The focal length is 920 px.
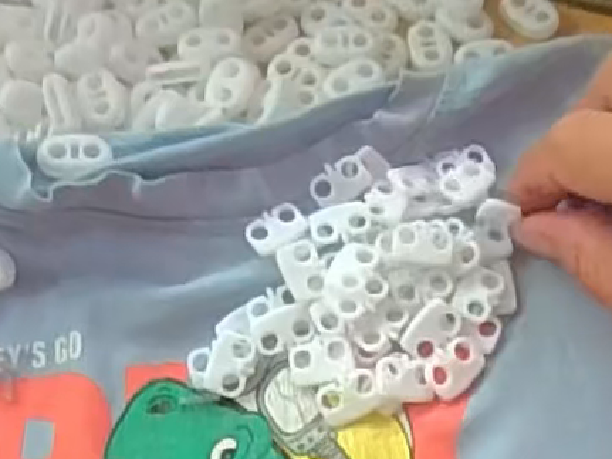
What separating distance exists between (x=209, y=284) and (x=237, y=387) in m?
0.033

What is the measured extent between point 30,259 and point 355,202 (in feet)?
0.341

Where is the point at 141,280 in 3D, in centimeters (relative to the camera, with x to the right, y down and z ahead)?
(-5.1, 1.6, 28.2)

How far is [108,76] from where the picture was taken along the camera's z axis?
30.6 centimetres

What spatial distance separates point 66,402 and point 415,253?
0.112m

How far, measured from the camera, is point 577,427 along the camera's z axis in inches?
10.34

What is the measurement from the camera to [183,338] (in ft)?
0.912

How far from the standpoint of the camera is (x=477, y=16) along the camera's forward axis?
1.072 ft

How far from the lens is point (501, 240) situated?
0.288m

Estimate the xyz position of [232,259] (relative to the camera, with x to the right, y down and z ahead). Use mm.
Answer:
(-23, 9, 281)

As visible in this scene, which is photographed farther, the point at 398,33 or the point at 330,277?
the point at 398,33

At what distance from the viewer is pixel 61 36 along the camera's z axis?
12.53 inches

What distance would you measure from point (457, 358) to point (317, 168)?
0.237ft

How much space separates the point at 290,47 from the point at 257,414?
0.434ft

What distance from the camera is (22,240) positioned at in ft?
0.948

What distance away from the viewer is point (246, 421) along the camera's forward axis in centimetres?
26.8

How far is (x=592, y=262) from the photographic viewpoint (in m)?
0.255

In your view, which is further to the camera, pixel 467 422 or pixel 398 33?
pixel 398 33

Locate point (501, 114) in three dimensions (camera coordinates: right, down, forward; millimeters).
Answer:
(65, -38, 306)

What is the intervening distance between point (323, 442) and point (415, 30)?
0.496ft

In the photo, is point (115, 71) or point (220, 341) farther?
point (115, 71)
